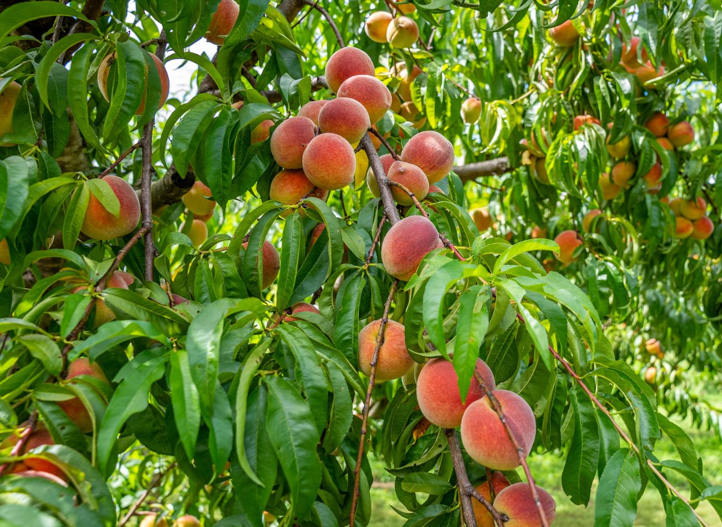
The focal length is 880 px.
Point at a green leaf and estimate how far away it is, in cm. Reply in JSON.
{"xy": [294, 443], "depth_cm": 76.4}
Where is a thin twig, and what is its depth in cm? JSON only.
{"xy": [368, 402], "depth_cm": 81.9}
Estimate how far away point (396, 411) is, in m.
0.989
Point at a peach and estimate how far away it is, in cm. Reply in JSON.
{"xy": [448, 391], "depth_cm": 83.9}
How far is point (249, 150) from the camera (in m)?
1.114
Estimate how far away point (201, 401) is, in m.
0.749
